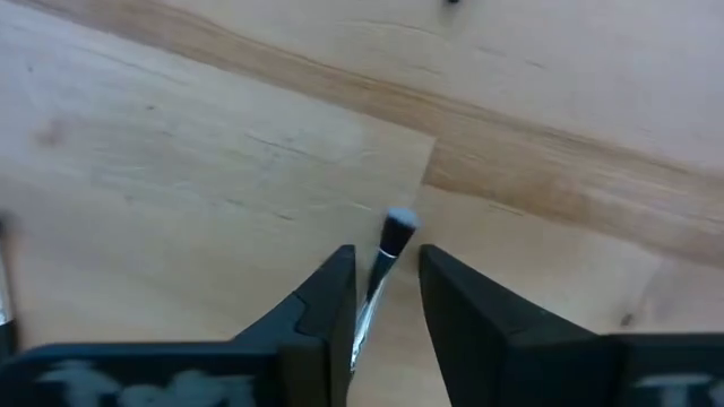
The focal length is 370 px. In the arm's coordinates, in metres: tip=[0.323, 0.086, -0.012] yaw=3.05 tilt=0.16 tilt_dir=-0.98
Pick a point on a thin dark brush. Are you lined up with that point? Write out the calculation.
Thin dark brush: at (390, 242)
Spot straight below the gripper: (395, 262)
Gap right in the picture ~ -0.002 m
Gap up in the picture ~ 0.006 m
Picture right, in the arm's axes = (cos(yaw), sin(yaw)) = (cos(3.05), sin(3.05)) = (-0.996, 0.091)
Picture up, in the arm's axes = (-sin(yaw), cos(yaw)) = (-0.091, -0.996)
Move = gap right * picture right + gap up * picture up = -0.002 * (-0.996, 0.091) + 0.006 * (-0.091, -0.996) = (0.001, -0.006) m
Target = tip + move = (0.323, 0.086) + (0.001, -0.006) = (0.324, 0.080) m
Length of the move = sqrt(0.001**2 + (-0.006)**2) = 0.006 m
Lined up (within 0.02 m)? 0.006 < 0.02, so yes
